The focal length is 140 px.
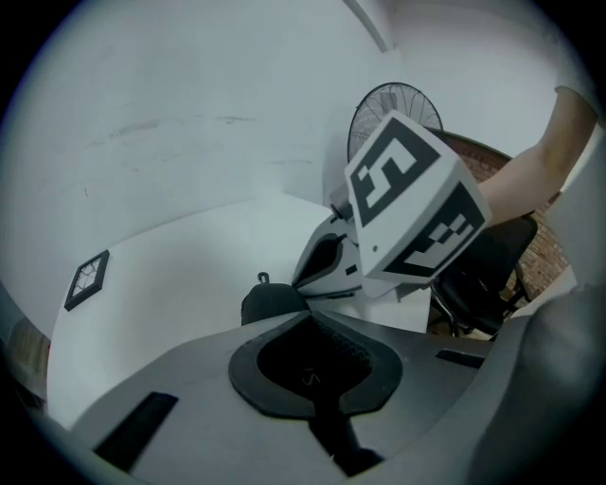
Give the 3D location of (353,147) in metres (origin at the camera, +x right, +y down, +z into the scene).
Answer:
(0.227, -0.447, 0.586)

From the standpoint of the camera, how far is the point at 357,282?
0.401ft

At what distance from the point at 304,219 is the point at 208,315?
0.319 metres

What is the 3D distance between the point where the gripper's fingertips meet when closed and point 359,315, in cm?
10.0

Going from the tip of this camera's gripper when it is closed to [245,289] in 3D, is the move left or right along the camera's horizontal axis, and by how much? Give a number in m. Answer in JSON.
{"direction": "left", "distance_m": 0.095}

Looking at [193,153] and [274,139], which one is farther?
[274,139]

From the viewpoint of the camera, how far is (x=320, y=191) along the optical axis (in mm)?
806

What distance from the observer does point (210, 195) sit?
0.393m

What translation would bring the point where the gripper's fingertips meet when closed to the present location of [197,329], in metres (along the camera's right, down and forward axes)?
(-0.139, 0.053, 0.023)

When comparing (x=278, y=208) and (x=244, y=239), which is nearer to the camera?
(x=244, y=239)

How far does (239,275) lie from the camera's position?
21.5 centimetres

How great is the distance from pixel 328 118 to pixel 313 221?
626mm

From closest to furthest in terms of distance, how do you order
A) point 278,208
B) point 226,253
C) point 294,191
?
1. point 226,253
2. point 278,208
3. point 294,191

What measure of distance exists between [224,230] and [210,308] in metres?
0.205

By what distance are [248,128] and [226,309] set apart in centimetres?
52.1

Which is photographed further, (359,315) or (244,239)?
(244,239)

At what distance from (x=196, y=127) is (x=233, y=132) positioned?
0.376 feet

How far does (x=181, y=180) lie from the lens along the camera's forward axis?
0.309 meters

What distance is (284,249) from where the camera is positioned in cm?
27.9

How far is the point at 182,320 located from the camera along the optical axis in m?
0.135

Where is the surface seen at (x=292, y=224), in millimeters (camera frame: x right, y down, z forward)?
(-35, -43, 365)

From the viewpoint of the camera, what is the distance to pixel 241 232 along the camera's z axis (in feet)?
1.037

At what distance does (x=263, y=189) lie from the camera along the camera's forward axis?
21.00 inches

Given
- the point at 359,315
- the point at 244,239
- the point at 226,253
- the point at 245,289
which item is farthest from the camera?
the point at 244,239

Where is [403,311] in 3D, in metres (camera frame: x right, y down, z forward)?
(0.145, 0.103, 0.175)

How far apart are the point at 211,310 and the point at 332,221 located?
19.2cm

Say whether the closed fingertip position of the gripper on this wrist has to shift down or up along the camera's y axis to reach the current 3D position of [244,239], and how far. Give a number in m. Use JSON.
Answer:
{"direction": "up", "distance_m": 0.059}
